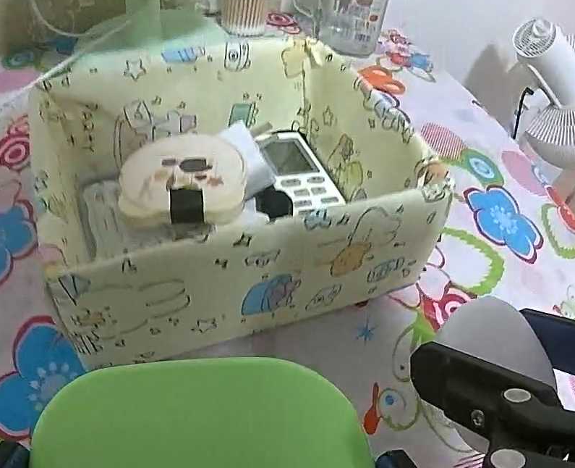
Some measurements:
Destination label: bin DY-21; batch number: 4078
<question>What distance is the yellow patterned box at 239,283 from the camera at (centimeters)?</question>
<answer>roughly 19.2 cm</answer>
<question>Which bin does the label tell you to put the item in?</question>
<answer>The label says it should go in bin DY-21.</answer>
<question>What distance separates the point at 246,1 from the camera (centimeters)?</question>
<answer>roughly 46.4 cm</answer>
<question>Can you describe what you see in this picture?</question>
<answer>An open pale yellow box with a small printed pattern sits on a colourful floral cloth, holding a round cream-coloured item and what looks like a calculator, with parts of a green and black gripper in the foreground.</answer>
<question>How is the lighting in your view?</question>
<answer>The scene is brightly and fairly evenly lit.</answer>
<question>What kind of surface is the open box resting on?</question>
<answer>A colourful floral-patterned cloth</answer>
